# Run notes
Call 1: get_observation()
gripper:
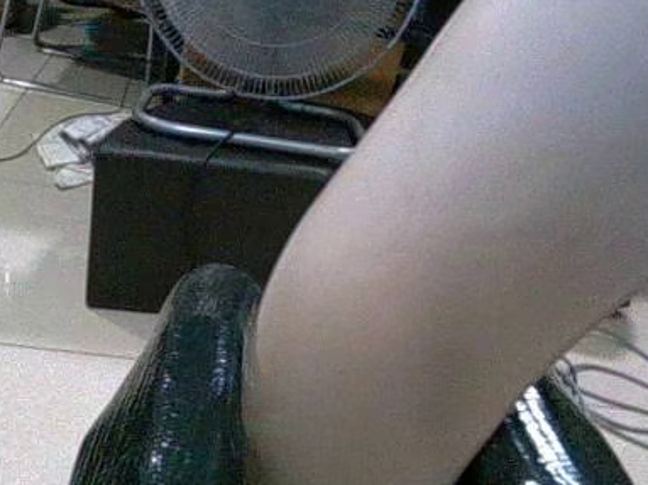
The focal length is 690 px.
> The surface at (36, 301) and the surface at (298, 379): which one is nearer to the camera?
The surface at (298, 379).
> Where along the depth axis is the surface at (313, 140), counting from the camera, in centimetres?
It's roughly 108.2 cm from the lens.
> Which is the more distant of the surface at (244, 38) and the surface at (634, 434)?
The surface at (634, 434) sits farther back.
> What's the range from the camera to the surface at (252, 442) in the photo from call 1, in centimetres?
It's about 6.4 cm away.
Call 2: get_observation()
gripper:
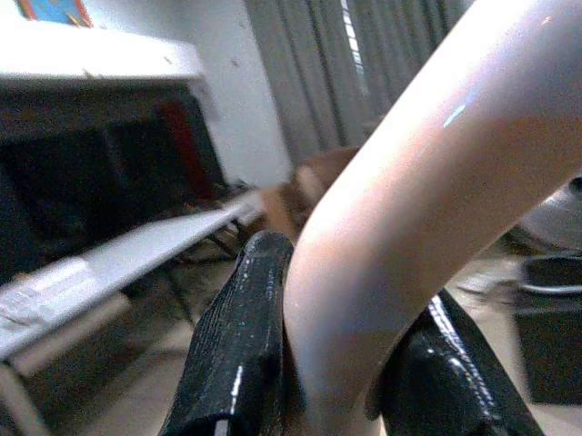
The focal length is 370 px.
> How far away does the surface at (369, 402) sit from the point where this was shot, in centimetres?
Its depth is about 6.6 cm.
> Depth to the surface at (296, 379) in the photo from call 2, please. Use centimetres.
Looks like 6.3 cm.
